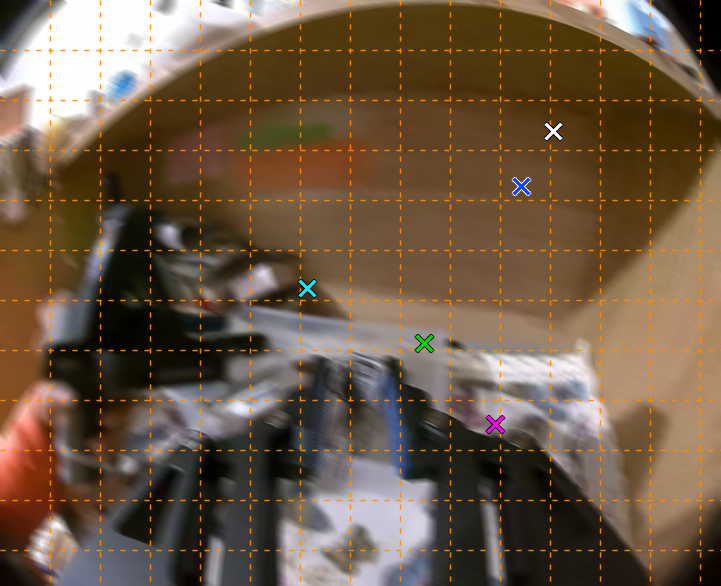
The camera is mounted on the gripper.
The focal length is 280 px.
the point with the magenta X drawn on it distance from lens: 24.9 centimetres.
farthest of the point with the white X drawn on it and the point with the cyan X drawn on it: The point with the cyan X drawn on it.
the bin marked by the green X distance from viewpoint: 28.9 centimetres.
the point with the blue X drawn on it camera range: 27.3 centimetres.
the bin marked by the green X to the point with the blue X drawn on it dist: 22.5 centimetres.
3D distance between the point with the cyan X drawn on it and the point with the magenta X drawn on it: 33.2 centimetres.
